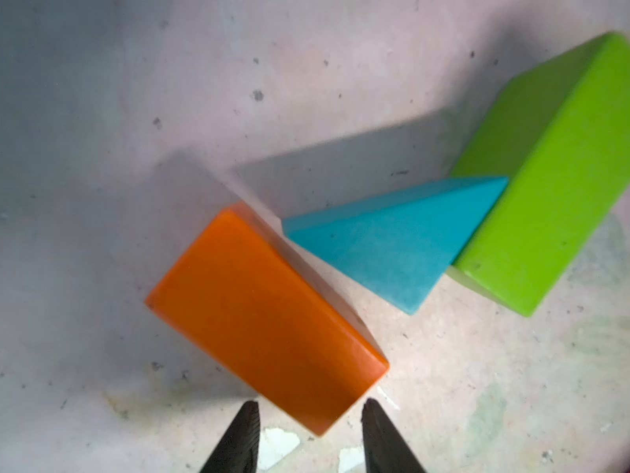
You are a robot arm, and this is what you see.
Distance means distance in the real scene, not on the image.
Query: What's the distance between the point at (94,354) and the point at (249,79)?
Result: Best guess: 9.8 centimetres.
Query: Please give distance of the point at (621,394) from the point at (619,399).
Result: 0.2 centimetres
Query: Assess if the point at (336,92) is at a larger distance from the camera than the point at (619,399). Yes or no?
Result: No
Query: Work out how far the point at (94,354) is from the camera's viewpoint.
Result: About 8.8 centimetres.
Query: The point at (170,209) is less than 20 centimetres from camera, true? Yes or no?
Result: Yes
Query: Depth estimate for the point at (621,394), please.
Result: The camera is 12.4 centimetres from the point at (621,394).
